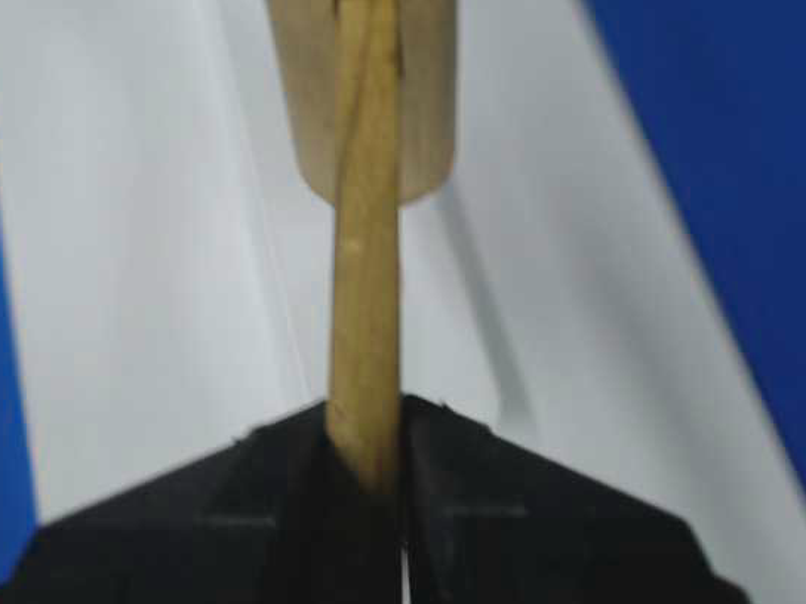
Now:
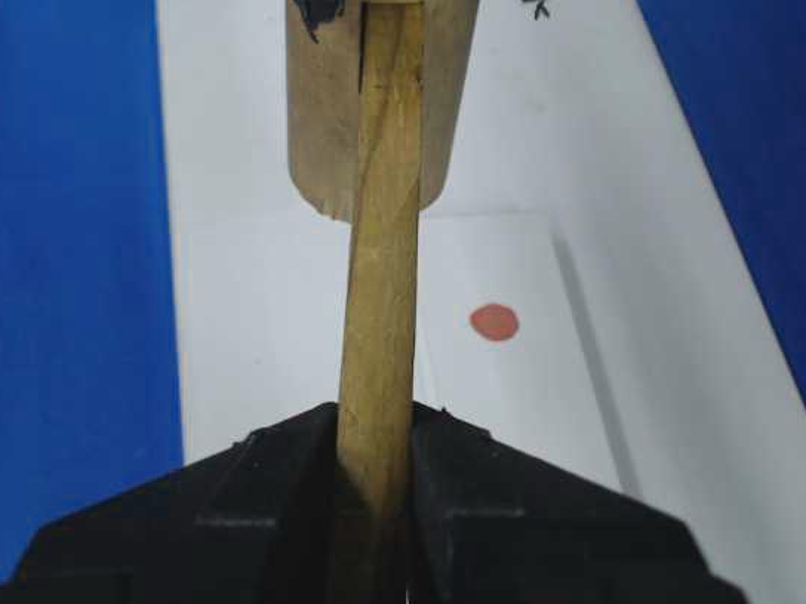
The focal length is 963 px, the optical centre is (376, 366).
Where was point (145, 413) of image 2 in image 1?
out of view
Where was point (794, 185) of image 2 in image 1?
out of view
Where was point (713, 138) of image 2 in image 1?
out of view
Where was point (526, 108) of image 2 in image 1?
out of view
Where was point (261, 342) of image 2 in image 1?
[52, 37]
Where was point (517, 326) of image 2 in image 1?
out of view
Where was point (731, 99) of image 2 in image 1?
out of view
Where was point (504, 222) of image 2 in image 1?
out of view
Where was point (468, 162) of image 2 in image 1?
out of view
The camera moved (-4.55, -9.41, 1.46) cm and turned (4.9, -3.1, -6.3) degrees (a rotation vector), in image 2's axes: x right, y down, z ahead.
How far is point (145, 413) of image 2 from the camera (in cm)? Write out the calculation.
Same point in image 1: out of view, so can't triangulate
Depth ≈ 34.3 cm
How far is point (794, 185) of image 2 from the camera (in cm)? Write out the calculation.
Same point in image 1: out of view, so can't triangulate
Depth ≈ 41.5 cm
